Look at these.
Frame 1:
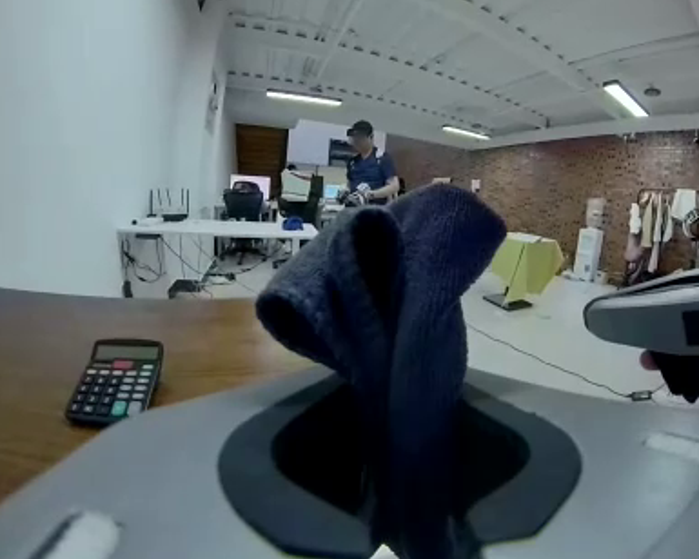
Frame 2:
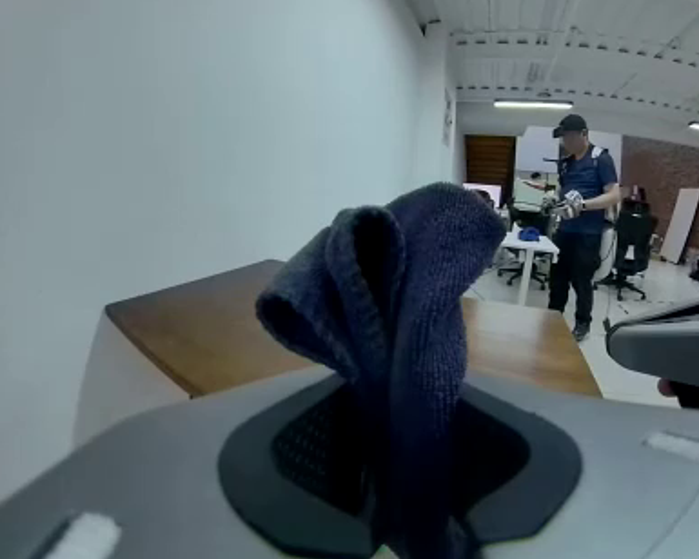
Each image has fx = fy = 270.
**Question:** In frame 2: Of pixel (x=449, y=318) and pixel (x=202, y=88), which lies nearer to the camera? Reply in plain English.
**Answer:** Pixel (x=449, y=318) is the nearer one.

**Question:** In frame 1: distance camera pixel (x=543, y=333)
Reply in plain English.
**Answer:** I'd estimate 1.934 m.

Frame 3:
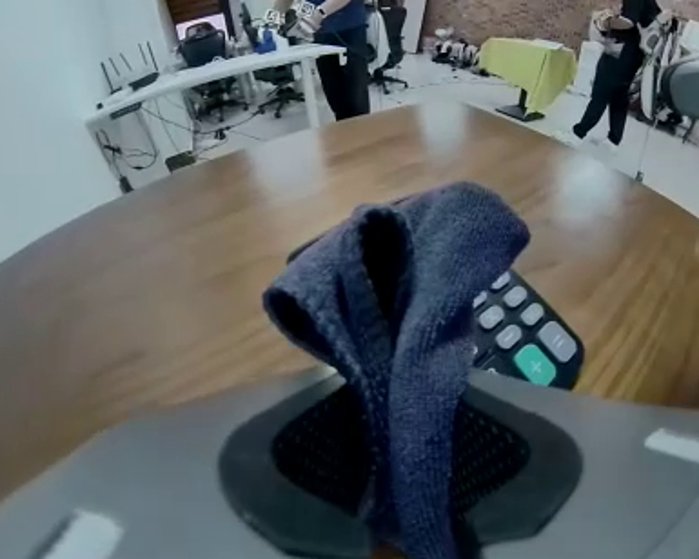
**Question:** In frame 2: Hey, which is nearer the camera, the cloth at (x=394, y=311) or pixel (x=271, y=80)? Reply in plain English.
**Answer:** That's the cloth at (x=394, y=311).

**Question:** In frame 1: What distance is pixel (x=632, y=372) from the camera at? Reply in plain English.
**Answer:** It's about 1.411 m away.

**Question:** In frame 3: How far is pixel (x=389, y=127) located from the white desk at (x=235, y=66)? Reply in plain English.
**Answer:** I'd say 1.136 m.

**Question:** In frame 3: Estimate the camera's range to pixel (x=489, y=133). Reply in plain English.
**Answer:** It's roughly 0.321 m from the lens.

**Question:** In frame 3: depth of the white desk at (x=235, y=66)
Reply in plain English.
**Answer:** Maybe 0.994 m.

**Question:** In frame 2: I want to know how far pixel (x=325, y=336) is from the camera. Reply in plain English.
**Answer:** 0.082 m or so.

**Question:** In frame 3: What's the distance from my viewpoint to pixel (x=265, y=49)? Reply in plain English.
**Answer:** About 1.115 m.

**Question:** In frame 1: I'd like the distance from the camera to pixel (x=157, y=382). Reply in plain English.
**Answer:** 0.355 m.

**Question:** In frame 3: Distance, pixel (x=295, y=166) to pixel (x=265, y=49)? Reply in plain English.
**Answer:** Best guess: 1.366 m.

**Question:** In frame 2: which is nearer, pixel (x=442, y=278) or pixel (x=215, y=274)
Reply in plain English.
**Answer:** Pixel (x=442, y=278).

